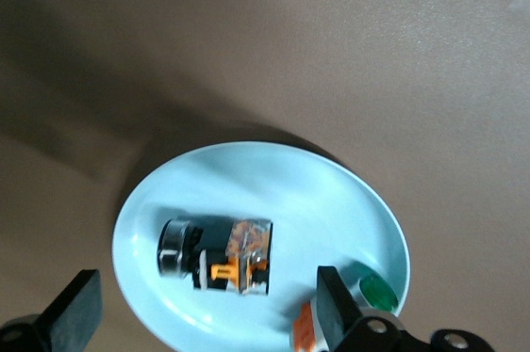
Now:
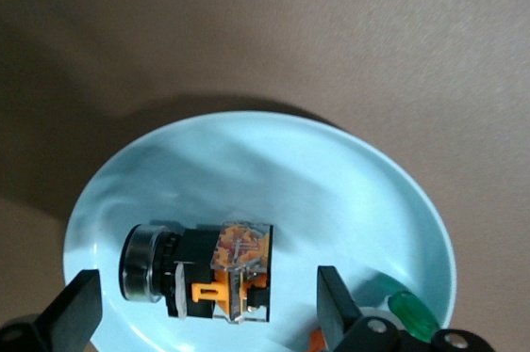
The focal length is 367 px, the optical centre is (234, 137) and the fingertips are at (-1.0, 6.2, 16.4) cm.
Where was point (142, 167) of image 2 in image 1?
[172, 176]
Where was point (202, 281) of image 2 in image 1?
[219, 263]
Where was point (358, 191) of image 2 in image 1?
[339, 199]
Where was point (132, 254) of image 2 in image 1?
[167, 242]
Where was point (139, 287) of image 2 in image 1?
[172, 266]
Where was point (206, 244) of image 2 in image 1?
[222, 236]
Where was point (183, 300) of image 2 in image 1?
[204, 277]
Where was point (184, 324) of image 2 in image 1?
[204, 296]
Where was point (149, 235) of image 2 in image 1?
[179, 228]
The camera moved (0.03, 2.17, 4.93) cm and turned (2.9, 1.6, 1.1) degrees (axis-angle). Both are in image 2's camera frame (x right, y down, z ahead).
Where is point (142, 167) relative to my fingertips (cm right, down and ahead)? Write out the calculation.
Match in image 1: (172, 176)
Lens distortion: small
Without the rotation = (172, 176) rotated by (-2.9, -1.6, -1.1) degrees = (162, 196)
Parallax in y = 196 - 167 = 29 px
Pixels from centre = 196 - 137 = 59 px
Depth = (focal length × move down - pixels from centre × move ahead) / parallax = (367 × 2.17 - 59 × 4.93) / 29 = (796.39 - 290.87) / 29 = 505.52 / 29 = 17.4 cm
Right of the camera = (x - centre x) × depth / focal length = (142 - 234) × 17.4 / 367 = -4.4 cm
Down from the camera = (y - centre y) × depth / focal length = (167 - 137) × 17.4 / 367 = 1.4 cm
Offset = (right, down, depth) - fingertips = (-4.4, 1.4, 17.4) - (-1.0, 6.2, 16.4) = (-3.4, -4.8, 1.0) cm
Would closing now pinch that exact spot? no
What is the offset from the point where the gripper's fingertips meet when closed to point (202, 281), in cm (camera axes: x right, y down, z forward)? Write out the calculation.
Match in image 1: (219, 263)
Lens distortion: small
Without the rotation = (219, 263) rotated by (-2.9, -1.6, -1.1) degrees = (211, 285)
Parallax in x = 211 - 202 = 9 px, too small to triangulate
Estimated depth ≈ 15.2 cm
Right of the camera = (x - centre x) × depth / focal length = (202 - 234) × 15.2 / 367 = -1.3 cm
Down from the camera = (y - centre y) × depth / focal length = (281 - 137) × 15.2 / 367 = 6.0 cm
Offset = (right, down, depth) - fingertips = (-1.3, 6.0, 15.2) - (-1.0, 6.2, 16.4) = (-0.3, -0.2, -1.2) cm
Would closing now pinch that exact spot? yes
